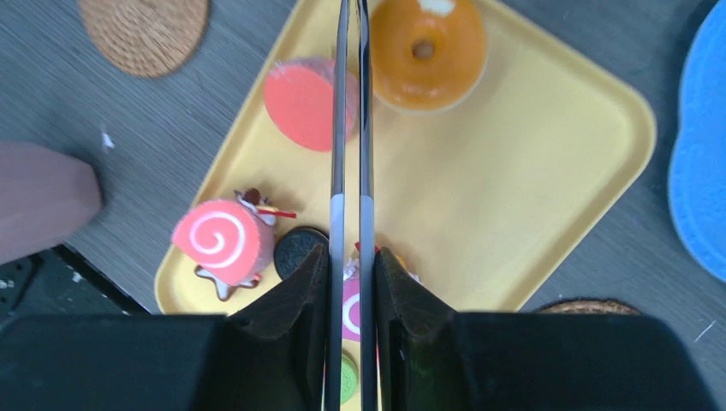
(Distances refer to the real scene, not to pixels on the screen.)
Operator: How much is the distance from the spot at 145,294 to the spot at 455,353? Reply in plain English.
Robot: I get 33.2cm.
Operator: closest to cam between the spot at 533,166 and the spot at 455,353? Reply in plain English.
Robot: The spot at 455,353 is closer.
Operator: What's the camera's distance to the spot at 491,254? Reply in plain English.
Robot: Approximately 24.1cm.
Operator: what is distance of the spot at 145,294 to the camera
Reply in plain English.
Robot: Around 30.5cm.
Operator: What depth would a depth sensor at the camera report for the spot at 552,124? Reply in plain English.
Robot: Roughly 21.9cm from the viewpoint.
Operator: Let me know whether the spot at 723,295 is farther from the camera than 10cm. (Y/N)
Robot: Y
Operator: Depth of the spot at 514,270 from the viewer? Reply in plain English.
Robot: The depth is 24.0cm.
